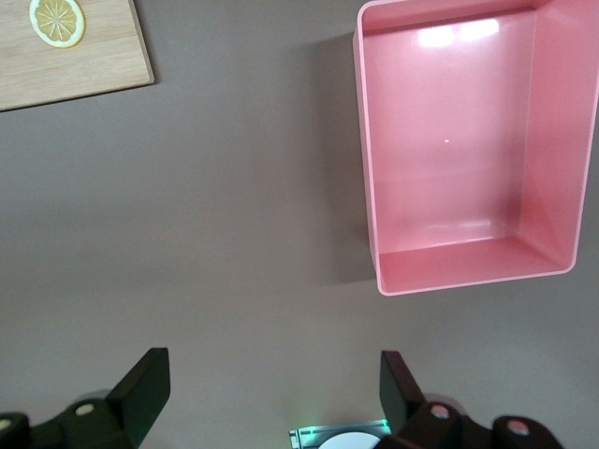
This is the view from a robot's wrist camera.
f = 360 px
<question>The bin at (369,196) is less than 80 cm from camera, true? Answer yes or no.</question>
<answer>Yes.</answer>
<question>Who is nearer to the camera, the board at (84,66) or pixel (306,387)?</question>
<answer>The board at (84,66).</answer>
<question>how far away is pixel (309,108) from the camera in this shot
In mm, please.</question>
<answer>467 mm.</answer>
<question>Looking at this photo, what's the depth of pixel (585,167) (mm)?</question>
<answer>397 mm.</answer>
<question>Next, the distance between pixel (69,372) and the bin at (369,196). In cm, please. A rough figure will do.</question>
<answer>57 cm.</answer>
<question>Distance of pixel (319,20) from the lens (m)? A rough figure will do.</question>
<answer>0.43 m.</answer>
